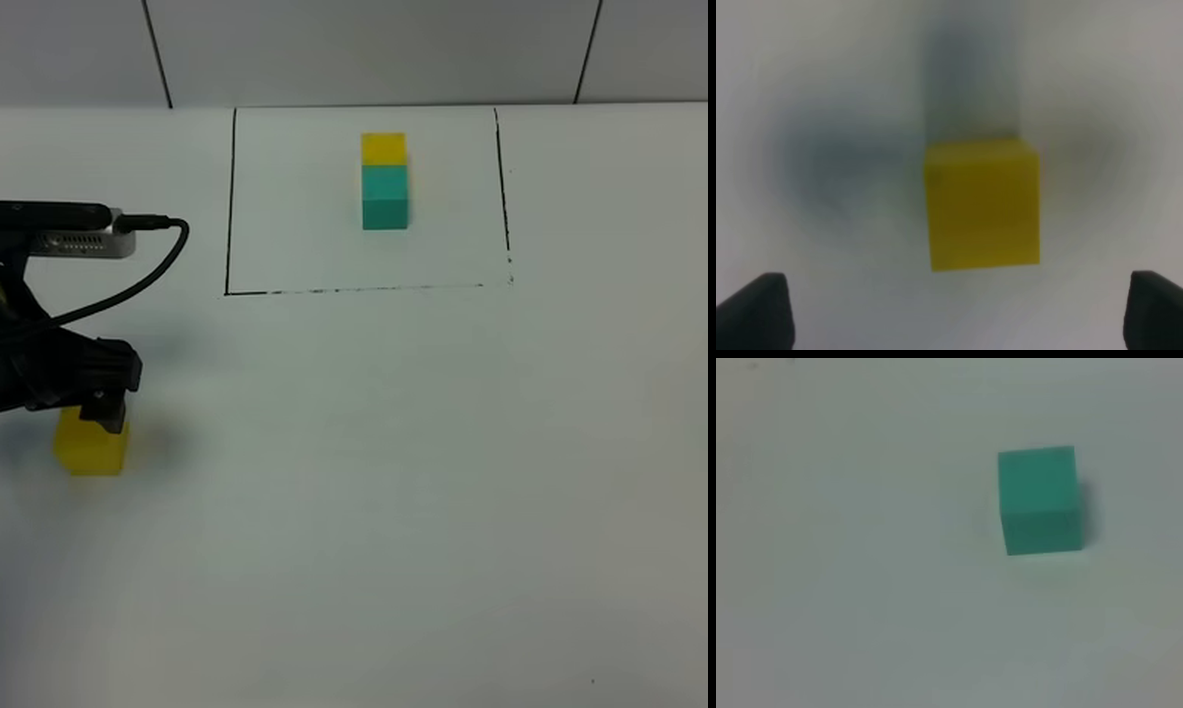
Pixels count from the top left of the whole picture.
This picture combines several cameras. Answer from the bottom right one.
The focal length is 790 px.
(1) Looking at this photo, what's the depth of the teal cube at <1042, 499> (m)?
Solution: Around 0.391 m.
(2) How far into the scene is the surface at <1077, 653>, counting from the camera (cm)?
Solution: 38.3 cm or so.
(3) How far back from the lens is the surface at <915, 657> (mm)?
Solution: Looks like 393 mm.
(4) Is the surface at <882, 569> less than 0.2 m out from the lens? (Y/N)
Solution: N
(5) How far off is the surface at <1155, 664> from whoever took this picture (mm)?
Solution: I'd say 375 mm.
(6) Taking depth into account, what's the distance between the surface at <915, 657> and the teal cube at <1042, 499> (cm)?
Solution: approx 10.0 cm
